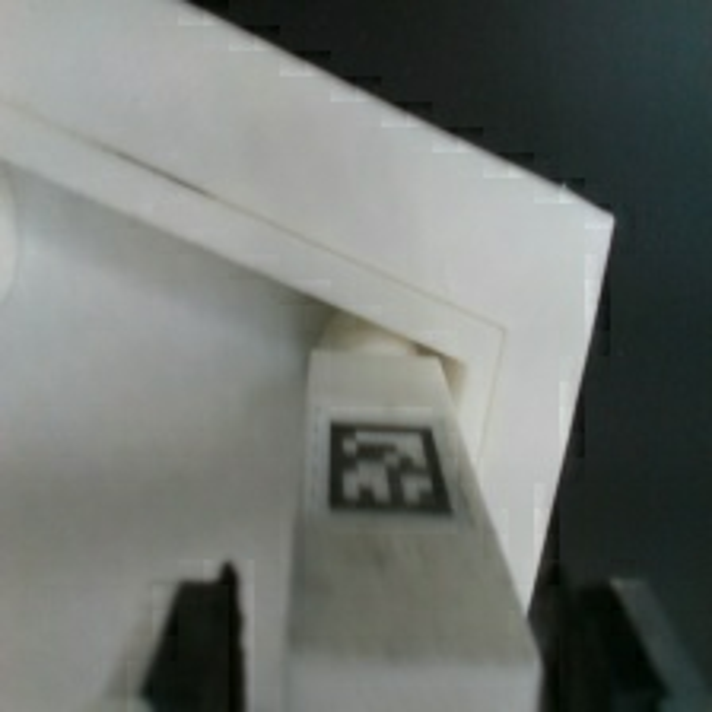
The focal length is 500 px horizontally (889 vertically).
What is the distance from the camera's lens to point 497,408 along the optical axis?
124 millimetres

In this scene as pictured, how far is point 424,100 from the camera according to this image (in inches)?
5.45

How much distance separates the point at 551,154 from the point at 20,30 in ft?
0.43

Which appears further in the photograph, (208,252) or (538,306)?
(208,252)

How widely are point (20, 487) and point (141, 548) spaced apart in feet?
0.12

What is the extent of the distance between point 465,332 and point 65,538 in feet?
0.41

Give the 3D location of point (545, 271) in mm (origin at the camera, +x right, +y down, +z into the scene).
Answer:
(44, -10, 119)

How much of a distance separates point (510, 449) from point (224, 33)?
8.6cm

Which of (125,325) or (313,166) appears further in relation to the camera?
(125,325)

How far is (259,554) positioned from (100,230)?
0.232 ft

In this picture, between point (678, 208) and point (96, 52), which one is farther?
point (678, 208)

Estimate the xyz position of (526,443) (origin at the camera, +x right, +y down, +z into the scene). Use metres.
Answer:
(0.041, 0.013, 0.126)

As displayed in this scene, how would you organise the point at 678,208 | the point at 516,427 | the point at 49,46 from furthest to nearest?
1. the point at 678,208
2. the point at 516,427
3. the point at 49,46

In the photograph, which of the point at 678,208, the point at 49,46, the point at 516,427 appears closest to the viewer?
the point at 49,46

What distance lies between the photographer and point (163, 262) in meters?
0.14

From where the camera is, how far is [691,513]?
6.49 inches

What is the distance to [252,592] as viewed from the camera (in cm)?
16.1

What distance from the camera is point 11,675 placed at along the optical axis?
0.532ft

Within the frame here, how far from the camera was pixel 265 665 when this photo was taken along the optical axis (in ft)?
0.55

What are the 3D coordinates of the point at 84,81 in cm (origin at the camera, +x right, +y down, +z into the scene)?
(-5.8, -3.2, 10.6)

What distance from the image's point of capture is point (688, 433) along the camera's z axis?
6.30 inches

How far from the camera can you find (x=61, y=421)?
0.486ft
